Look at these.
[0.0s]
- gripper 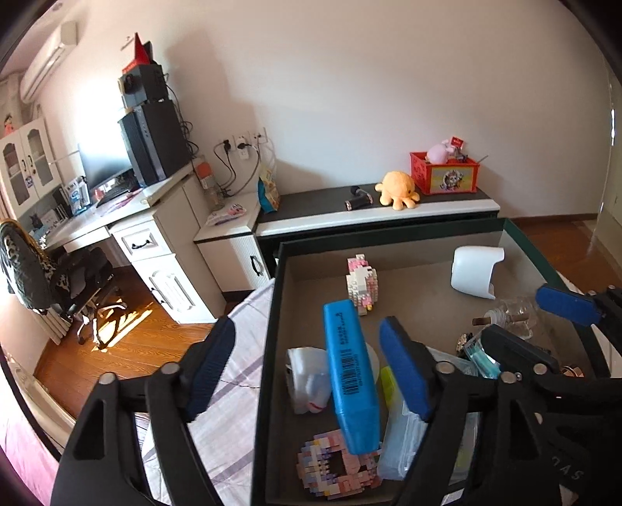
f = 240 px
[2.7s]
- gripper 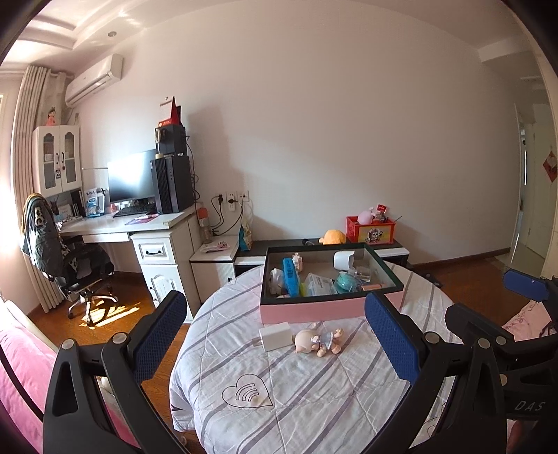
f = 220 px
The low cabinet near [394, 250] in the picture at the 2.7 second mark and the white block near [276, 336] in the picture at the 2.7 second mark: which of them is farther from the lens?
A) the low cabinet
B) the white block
A
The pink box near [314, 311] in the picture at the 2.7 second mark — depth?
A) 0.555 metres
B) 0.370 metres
B
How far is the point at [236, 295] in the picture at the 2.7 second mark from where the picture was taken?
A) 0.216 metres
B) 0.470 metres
B
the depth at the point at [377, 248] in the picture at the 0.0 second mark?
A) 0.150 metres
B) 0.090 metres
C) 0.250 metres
C
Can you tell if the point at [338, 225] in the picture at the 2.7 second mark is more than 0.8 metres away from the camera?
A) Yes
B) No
A
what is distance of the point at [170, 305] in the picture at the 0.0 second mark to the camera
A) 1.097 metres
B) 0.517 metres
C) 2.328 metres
A
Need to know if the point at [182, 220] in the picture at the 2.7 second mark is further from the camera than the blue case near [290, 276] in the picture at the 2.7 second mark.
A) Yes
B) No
A
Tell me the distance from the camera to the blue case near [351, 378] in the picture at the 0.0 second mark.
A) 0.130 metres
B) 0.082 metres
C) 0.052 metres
A
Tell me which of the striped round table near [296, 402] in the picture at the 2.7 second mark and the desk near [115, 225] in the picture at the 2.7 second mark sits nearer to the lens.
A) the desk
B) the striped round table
B
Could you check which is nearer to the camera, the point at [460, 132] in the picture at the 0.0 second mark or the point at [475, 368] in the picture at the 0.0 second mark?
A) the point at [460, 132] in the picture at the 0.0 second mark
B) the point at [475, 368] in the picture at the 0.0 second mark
B
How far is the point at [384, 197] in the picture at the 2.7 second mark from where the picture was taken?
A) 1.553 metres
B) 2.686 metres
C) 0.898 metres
A
